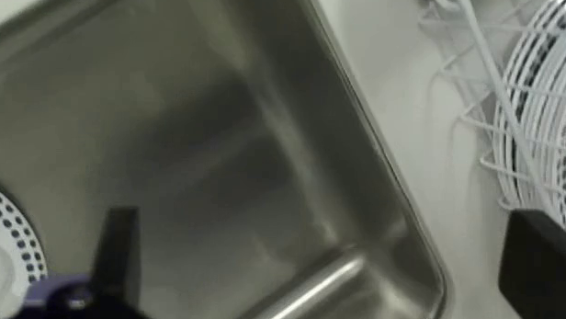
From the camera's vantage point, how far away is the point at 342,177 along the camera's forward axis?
1.941ft

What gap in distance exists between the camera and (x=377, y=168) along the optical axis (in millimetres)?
515

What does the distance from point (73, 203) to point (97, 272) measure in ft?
1.560

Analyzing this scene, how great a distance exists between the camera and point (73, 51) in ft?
1.663

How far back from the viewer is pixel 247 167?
2.018 ft

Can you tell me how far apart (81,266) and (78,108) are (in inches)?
5.91

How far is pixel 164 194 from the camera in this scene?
1.970 feet

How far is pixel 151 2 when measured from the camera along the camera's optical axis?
50.0cm

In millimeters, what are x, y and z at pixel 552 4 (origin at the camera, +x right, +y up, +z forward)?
(169, 99, 454)

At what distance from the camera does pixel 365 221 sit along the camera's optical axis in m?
0.615

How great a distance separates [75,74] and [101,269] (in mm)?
424

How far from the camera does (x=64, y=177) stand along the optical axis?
22.13 inches

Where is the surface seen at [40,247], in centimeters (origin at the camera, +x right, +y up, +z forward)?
(-21.1, -7.7, 56.7)

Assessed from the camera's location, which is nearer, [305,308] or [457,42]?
[457,42]

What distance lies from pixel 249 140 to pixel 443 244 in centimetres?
18.4

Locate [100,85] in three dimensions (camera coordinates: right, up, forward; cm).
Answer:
(-14.7, 6.0, 52.9)

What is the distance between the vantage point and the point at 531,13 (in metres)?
0.468

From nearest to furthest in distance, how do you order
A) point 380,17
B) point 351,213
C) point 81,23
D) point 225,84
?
point 380,17
point 81,23
point 225,84
point 351,213

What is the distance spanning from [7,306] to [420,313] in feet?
1.229

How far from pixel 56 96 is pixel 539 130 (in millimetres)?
351

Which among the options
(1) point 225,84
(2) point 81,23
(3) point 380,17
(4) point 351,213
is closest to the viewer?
(3) point 380,17

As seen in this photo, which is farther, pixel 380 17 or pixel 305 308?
pixel 305 308

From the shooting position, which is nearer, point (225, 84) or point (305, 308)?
point (225, 84)
